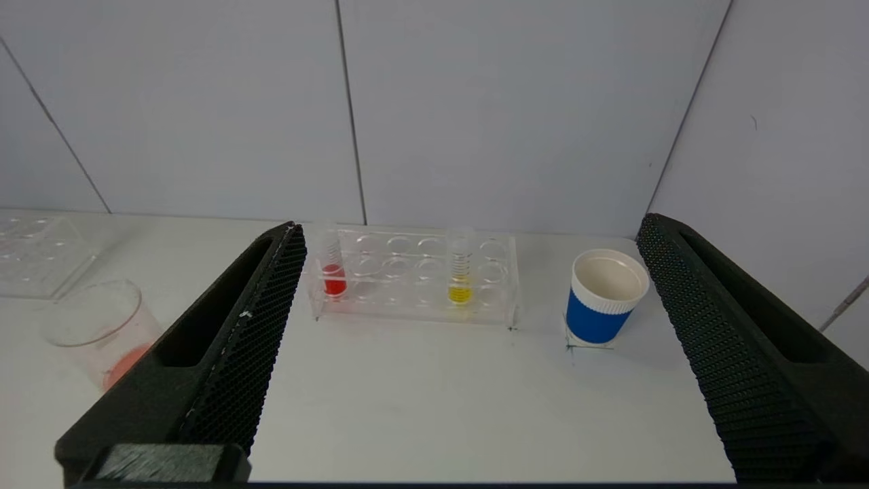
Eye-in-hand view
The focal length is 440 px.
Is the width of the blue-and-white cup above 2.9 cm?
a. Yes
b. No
a. Yes
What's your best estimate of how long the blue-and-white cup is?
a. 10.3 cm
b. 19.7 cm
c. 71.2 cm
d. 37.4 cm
a. 10.3 cm
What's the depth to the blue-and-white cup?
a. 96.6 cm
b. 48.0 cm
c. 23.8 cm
b. 48.0 cm
